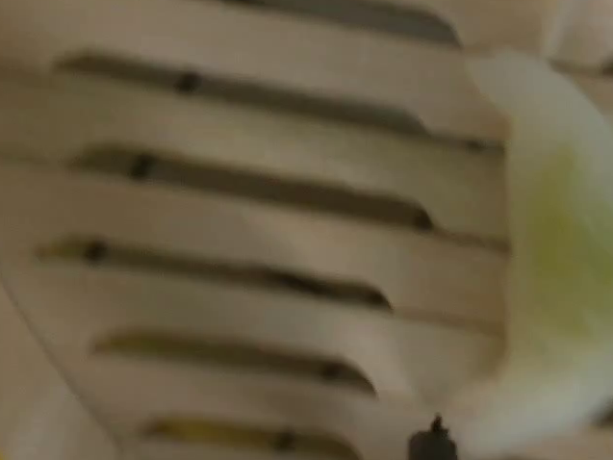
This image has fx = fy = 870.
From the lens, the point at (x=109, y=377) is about five inches away.
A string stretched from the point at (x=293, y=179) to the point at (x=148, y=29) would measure one inch.
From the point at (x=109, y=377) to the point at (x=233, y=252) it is one inch.
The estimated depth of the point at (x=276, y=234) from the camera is five inches.
